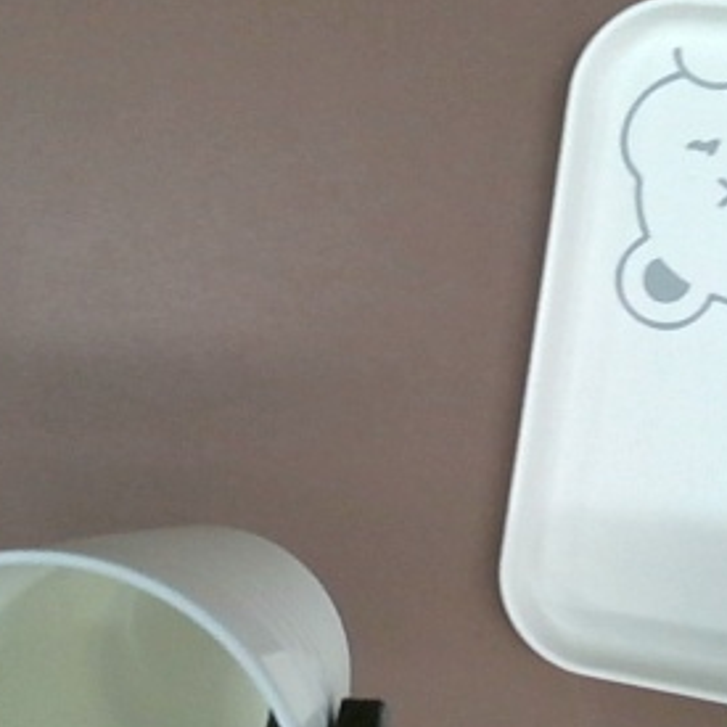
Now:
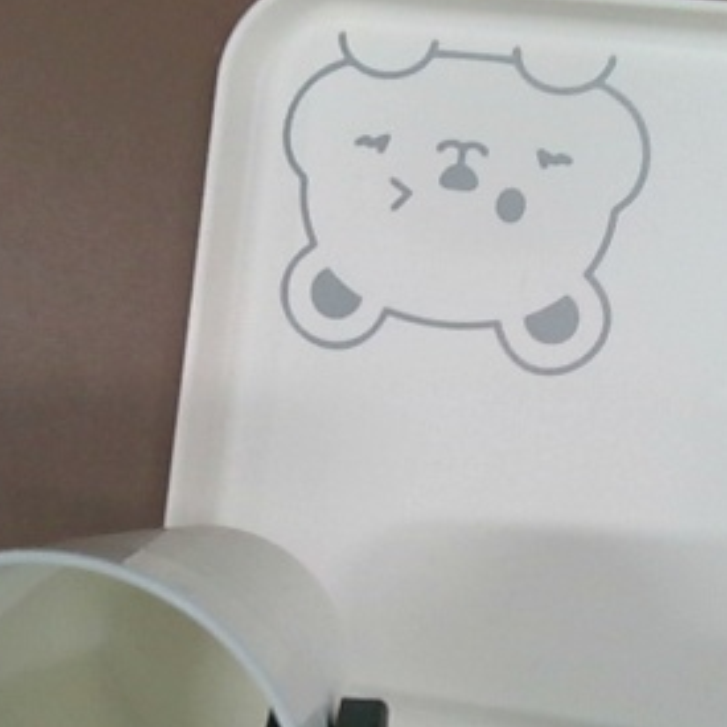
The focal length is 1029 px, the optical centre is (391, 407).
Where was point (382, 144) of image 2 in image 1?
[711, 148]
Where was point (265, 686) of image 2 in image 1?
moved
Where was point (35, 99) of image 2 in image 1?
[392, 107]
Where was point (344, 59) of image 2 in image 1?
[679, 72]
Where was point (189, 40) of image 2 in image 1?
[533, 55]
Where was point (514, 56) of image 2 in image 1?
out of view
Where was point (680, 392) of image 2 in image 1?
out of view
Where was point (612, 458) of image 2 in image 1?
out of view
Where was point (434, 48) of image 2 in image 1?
out of view
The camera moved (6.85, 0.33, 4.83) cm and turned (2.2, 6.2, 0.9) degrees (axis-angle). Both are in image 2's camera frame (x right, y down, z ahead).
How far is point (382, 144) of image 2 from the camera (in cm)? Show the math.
In image 1: (711, 148)
Lens distortion: small
Without the rotation = (711, 148) rotated by (-2.2, -6.2, -0.9) degrees = (587, 192)
Disparity in x = 587 - 382 = 205 px
Pixels from centre = 587 - 391 = 196 px
Depth = (focal length * move right - pixels from centre * move ahead) / disparity = (1029 * 6.85 - 196 * 4.83) / 205 = (7048.65 - 946.68) / 205 = 6101.97 / 205 = 29.8 cm
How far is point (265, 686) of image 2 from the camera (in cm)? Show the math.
In image 1: it moved, so can't triangulate
Depth ~ 13.1 cm
